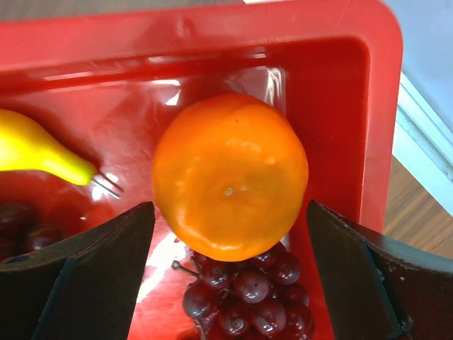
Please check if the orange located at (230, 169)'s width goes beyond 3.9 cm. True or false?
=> true
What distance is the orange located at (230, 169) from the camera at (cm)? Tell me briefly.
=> Approximately 12.0 cm.
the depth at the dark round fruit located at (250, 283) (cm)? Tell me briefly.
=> About 15.9 cm.
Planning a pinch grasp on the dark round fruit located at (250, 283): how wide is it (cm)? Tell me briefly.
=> Looks like 2.0 cm.
